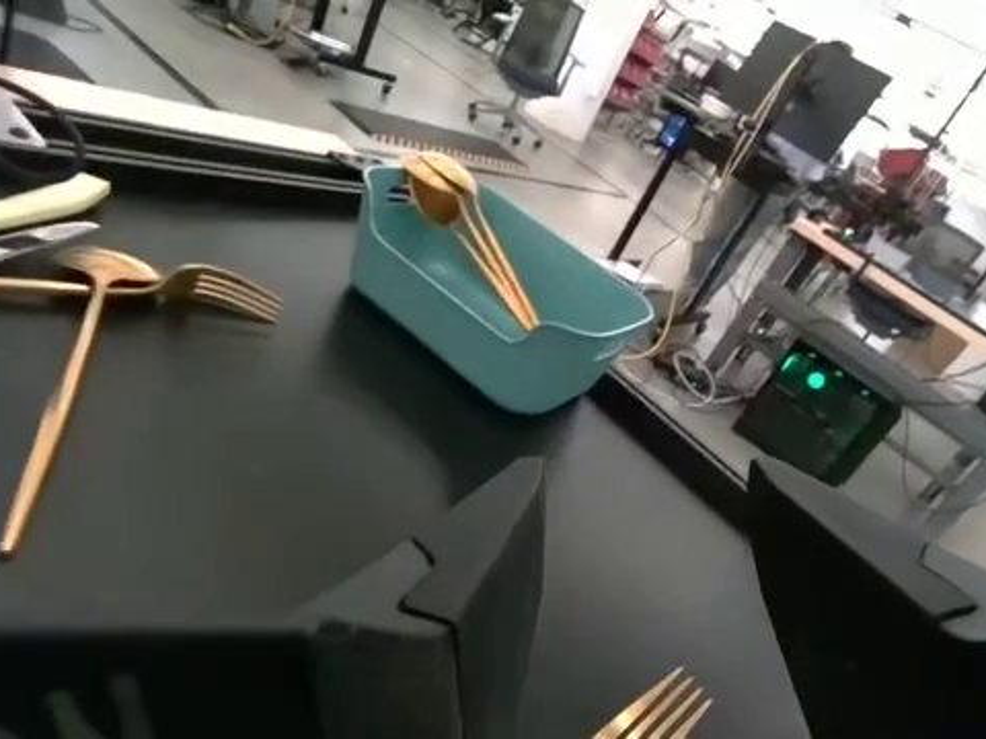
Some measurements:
Q: Which side border of the image, left or right, has less space between it and the thin gold utensil handle @ (60, 401)?
A: left
Q: Tearing strips off a print of this image starting at its bottom, which of the thin gold utensil handle @ (60, 401) or the gold fork @ (668, 701) is torn away first?
A: the gold fork
Q: Is it accurate to tell a viewer of this photo that the gold fork @ (668, 701) sits on the right side of the thin gold utensil handle @ (60, 401)?
A: yes
Q: Which vertical line of a 3x3 composition grid lies closer to the gold fork @ (668, 701): left or right?
A: right
Q: If the photo is revealed on screen with an upward wipe, which of the gold fork @ (668, 701) or the thin gold utensil handle @ (60, 401) shows up first?
A: the gold fork
